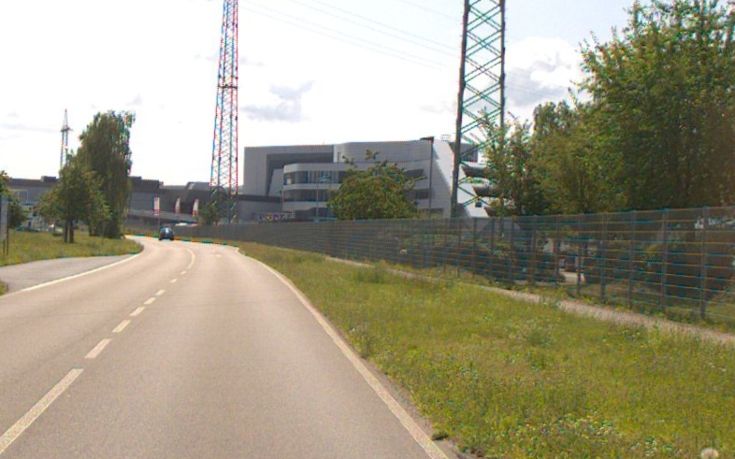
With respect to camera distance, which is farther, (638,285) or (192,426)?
(638,285)

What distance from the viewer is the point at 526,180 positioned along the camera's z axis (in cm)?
4852

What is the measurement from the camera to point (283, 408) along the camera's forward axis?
43.6ft

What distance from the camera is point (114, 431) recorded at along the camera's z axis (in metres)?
11.5

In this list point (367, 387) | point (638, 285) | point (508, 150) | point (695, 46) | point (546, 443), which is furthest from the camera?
point (508, 150)

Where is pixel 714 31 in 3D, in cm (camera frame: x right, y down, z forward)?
(865, -475, 3898)

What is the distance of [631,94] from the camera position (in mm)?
38311

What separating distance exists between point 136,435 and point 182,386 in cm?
369

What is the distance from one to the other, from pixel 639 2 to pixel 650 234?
10416 millimetres

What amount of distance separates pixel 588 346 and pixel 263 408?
8.79 metres

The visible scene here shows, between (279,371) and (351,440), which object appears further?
(279,371)

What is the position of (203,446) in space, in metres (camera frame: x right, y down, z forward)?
(-1.18, 1.48, 10.77)

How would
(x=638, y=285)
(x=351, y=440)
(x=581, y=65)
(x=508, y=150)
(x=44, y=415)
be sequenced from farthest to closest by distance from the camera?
1. (x=508, y=150)
2. (x=581, y=65)
3. (x=638, y=285)
4. (x=44, y=415)
5. (x=351, y=440)

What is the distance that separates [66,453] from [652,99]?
2935cm

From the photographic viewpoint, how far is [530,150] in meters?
49.3

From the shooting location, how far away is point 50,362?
675 inches

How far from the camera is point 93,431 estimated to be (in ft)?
37.4

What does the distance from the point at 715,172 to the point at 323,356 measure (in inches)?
778

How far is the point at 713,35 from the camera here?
3994 cm

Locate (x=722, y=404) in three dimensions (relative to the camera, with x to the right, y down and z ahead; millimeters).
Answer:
(3092, 1468, 13684)

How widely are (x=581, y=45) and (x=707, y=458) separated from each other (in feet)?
105

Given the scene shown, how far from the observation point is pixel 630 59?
39145 millimetres

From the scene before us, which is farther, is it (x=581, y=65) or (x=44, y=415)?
(x=581, y=65)
